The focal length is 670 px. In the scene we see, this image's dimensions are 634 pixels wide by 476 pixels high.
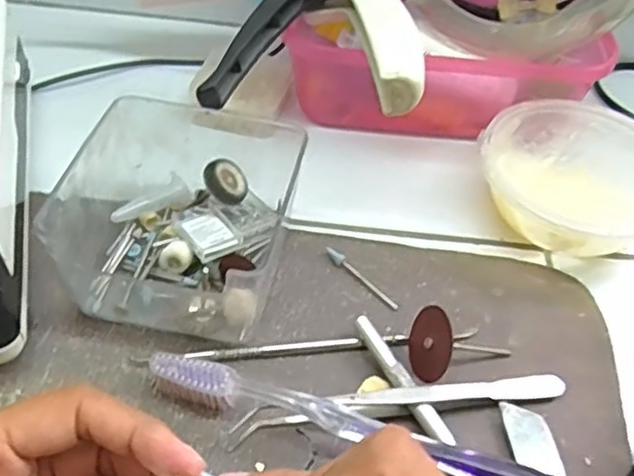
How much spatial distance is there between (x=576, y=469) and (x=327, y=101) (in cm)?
24.8

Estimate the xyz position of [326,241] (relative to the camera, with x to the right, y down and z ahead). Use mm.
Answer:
(5, 2, 354)

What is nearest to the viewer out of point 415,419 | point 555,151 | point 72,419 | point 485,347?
point 72,419

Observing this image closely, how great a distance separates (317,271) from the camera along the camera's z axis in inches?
13.49

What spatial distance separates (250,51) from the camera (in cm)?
34.2

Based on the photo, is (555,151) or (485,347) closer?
(485,347)

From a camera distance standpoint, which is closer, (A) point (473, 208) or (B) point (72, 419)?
(B) point (72, 419)

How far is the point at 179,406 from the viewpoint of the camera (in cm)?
28.8

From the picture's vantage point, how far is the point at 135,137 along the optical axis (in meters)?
0.34

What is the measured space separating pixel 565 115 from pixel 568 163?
0.139ft

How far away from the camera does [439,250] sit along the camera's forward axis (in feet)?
1.18

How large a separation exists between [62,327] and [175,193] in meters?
0.09

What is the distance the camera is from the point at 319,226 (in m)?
0.36

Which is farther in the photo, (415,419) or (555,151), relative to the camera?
(555,151)

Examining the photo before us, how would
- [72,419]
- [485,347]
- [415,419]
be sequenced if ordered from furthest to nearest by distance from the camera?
[485,347] → [415,419] → [72,419]

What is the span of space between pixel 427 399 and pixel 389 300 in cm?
6.1

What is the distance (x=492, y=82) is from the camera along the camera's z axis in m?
0.39

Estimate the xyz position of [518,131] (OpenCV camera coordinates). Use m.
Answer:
(0.110, -0.058, 0.369)

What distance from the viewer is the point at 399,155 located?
1.316ft

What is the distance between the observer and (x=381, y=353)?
300mm

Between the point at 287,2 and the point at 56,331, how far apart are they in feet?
0.66

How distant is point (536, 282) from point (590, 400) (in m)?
0.07

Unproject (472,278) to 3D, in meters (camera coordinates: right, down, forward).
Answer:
(0.080, 0.021, 0.346)
